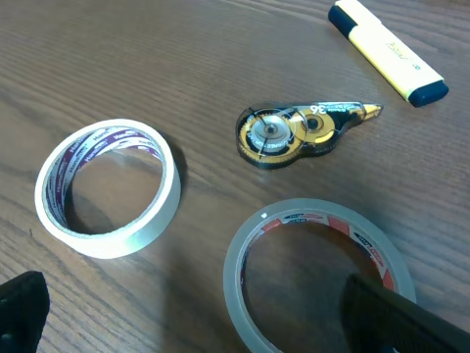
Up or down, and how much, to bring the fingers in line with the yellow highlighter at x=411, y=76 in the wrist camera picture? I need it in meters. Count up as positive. 0.038
